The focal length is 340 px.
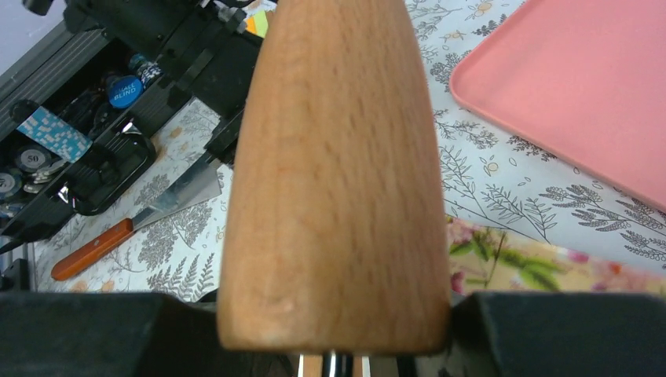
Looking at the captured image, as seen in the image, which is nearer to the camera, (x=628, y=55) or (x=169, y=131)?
(x=628, y=55)

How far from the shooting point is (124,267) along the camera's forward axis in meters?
0.39

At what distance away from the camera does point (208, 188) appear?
390 mm

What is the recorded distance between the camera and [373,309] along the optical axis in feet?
0.14

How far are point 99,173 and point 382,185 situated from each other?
0.53 metres

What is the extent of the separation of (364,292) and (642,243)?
0.23 meters

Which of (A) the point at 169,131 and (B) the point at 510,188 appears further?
(A) the point at 169,131

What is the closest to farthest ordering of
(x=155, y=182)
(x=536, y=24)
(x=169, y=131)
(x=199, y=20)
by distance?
(x=199, y=20) → (x=536, y=24) → (x=155, y=182) → (x=169, y=131)

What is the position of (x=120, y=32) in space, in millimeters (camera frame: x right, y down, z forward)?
(-127, -94, 198)

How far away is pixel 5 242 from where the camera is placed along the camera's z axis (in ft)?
1.53

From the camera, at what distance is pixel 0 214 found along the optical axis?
1.534 feet

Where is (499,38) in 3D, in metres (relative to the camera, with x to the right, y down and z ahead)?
(0.150, -0.140, 0.308)

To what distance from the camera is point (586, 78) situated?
255 mm

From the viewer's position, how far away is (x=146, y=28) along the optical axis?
0.20m

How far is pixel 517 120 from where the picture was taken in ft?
0.86

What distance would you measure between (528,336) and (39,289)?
0.59m

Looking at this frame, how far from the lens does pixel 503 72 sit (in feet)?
0.95

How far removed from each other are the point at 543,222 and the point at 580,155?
5.6 cm

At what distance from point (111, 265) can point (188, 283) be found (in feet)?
0.46

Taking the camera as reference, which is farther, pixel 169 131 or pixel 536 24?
pixel 169 131

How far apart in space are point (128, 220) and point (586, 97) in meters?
0.48

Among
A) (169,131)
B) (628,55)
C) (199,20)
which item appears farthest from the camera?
(169,131)

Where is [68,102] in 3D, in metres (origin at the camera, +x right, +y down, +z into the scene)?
(-0.404, -0.136, 0.507)
